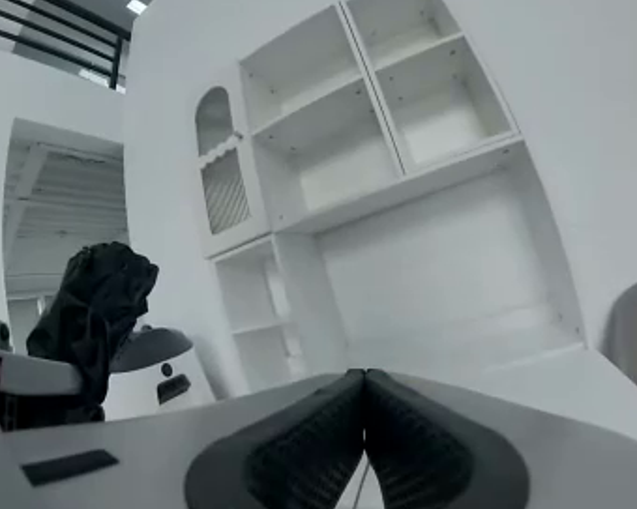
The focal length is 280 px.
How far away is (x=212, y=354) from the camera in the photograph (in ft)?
4.433

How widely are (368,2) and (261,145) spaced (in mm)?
591

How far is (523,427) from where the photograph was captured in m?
0.060

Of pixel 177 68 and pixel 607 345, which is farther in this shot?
pixel 177 68

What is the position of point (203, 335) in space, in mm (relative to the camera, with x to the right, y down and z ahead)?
(-576, 405, 1375)

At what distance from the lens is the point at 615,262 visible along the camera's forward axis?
1.830ft

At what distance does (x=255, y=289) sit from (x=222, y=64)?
45.70 inches

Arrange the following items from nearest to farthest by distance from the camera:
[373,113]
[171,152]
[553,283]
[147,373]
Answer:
[553,283] < [373,113] < [147,373] < [171,152]

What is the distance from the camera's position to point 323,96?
73.7 centimetres

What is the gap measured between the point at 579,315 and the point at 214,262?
1047 millimetres

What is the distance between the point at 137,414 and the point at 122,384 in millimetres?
116

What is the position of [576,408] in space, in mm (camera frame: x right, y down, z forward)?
(402, 265, 315)

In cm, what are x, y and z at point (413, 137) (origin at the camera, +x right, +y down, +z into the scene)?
(30.6, -38.7, 84.5)

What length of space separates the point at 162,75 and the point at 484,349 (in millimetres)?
2273

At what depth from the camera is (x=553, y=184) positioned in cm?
63.9

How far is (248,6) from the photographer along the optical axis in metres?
1.211

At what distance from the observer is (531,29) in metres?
0.611

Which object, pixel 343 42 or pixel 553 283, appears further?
pixel 343 42

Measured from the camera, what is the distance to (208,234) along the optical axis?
0.942 metres

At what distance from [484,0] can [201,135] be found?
116.2cm

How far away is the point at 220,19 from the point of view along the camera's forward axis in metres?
1.319

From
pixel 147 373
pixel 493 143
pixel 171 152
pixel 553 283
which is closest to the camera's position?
pixel 493 143

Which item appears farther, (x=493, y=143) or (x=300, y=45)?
(x=300, y=45)
